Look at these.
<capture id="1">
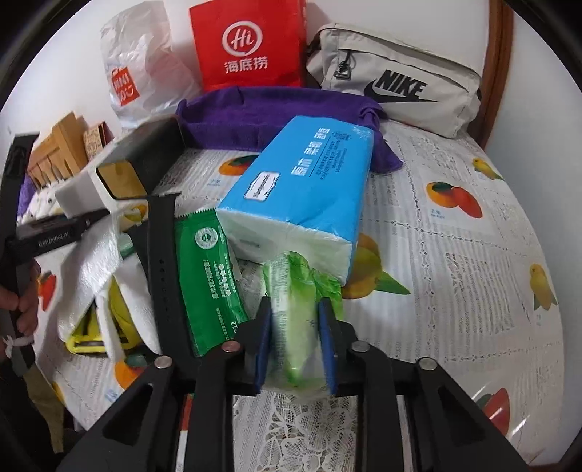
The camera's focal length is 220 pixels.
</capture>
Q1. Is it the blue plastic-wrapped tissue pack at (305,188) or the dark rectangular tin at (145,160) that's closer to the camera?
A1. blue plastic-wrapped tissue pack

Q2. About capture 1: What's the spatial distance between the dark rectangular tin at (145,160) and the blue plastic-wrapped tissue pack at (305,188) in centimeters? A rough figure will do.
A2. 21

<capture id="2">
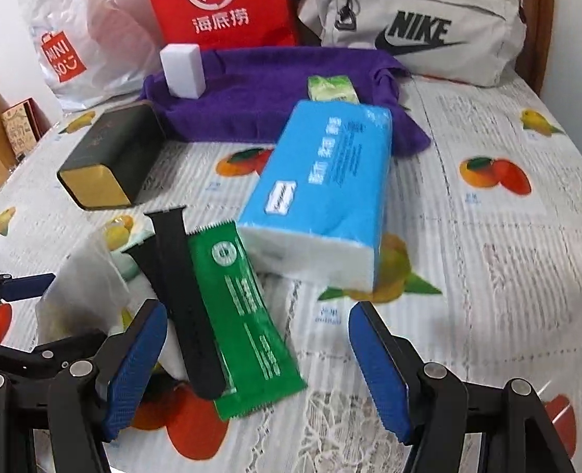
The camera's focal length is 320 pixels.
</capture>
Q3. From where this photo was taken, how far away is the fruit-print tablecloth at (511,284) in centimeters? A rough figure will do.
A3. 20

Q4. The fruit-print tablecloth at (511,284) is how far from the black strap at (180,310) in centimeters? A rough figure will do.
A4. 24

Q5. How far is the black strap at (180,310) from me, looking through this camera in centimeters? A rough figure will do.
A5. 19

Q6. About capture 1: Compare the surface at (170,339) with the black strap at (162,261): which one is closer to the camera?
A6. surface at (170,339)

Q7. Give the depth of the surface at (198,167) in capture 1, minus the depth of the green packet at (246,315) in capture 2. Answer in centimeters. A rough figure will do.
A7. 6

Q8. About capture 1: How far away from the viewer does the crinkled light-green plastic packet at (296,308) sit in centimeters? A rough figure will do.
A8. 10

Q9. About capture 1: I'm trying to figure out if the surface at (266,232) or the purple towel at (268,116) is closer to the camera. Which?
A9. surface at (266,232)

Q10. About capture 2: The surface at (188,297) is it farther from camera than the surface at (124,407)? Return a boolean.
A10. true

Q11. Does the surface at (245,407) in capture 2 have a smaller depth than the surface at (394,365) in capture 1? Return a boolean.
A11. false

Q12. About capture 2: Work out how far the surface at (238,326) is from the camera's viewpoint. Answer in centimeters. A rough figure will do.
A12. 19

